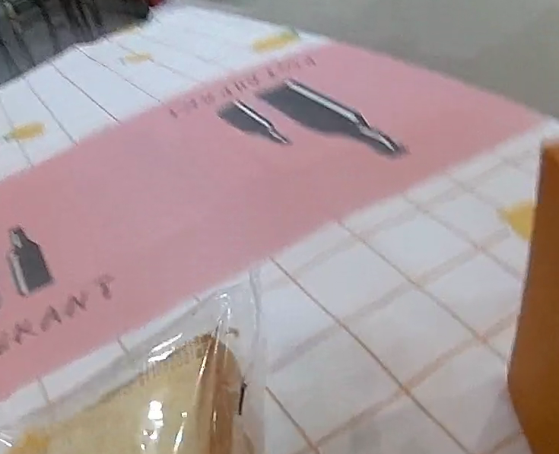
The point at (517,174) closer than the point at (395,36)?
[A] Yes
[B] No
[A]
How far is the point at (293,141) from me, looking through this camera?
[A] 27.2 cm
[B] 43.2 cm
[B]
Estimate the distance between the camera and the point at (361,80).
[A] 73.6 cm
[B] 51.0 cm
[B]
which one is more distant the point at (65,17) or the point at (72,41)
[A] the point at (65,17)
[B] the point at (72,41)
[A]
